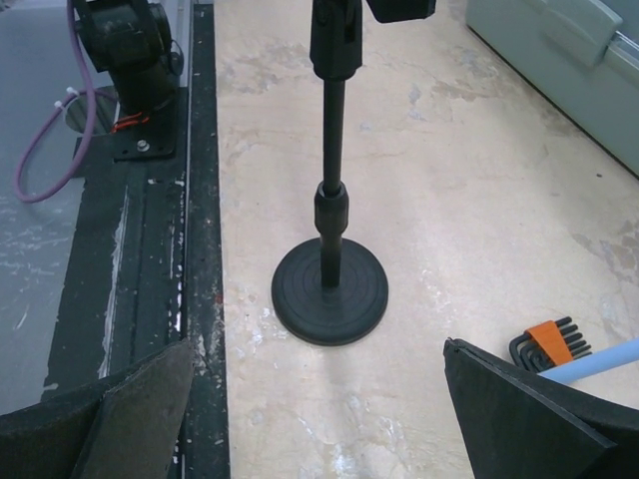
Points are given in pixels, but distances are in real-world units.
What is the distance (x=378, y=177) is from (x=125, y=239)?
0.919 feet

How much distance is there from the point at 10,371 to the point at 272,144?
13.60 inches

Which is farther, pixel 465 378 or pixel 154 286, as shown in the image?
pixel 154 286

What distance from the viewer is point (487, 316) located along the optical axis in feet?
1.31

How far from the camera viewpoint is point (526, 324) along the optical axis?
0.39 m

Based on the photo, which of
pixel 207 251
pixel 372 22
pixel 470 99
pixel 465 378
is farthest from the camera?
pixel 372 22

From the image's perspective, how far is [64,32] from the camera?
0.65 metres

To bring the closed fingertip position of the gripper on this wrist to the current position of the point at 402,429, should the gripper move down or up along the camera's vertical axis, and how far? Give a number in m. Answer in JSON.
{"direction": "down", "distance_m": 0.116}

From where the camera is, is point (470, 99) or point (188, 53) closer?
point (470, 99)

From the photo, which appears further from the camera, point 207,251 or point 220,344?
point 207,251

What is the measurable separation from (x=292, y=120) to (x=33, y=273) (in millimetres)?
331

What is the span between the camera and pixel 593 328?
39.1cm

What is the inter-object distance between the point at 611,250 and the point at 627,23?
0.766ft

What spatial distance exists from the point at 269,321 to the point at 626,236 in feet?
1.25

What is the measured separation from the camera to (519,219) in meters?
0.46

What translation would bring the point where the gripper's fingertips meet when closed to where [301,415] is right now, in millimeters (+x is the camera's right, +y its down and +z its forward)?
(-15, 107, 207)

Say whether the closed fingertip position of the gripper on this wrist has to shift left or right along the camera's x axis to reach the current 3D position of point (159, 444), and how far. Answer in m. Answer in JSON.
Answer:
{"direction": "left", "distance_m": 0.042}

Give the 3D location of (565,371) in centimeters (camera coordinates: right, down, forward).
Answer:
(17.8, 9.6, 30.8)

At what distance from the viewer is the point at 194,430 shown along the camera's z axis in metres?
0.35

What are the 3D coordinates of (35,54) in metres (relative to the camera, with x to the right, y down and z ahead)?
(-0.402, -0.262, 0.615)

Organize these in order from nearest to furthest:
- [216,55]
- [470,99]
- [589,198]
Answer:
[589,198], [470,99], [216,55]

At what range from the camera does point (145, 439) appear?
4.09 inches

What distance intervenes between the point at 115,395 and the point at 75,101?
0.58 m

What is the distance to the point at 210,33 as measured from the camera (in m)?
0.66

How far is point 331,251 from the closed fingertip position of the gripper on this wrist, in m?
0.20

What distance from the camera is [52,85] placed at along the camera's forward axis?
1.895 ft

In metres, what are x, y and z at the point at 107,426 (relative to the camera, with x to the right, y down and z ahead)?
(-0.042, 0.037, 0.086)
